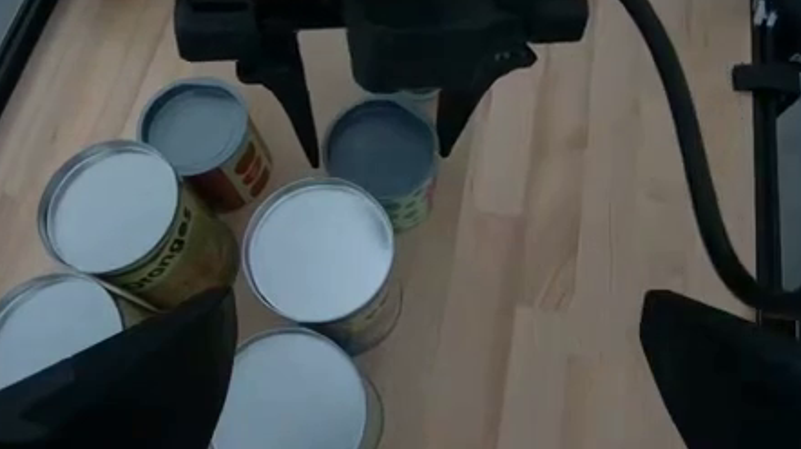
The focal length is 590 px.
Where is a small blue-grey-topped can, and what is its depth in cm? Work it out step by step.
Location: (379, 140)
Edges: (341, 115), (432, 193)
Apparent span = √((432 − 341)² + (193 − 115)²) = 120 px
True span ≈ 6.8 cm
Distance = focal length × true span / apparent span = 590 × 6.8 / 120 = 33.4 cm
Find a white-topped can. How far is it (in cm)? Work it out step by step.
Location: (318, 234)
Edges: (295, 321), (366, 193)
Apparent span = √((366 − 295)² + (321 − 193)²) = 146 px
True span ≈ 6.7 cm
Distance = focal length × true span / apparent span = 590 × 6.7 / 146 = 27.1 cm
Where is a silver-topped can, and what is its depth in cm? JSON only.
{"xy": [60, 314], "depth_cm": 25.9}
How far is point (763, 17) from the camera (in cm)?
57.8
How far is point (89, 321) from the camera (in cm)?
25.6
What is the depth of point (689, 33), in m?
0.581
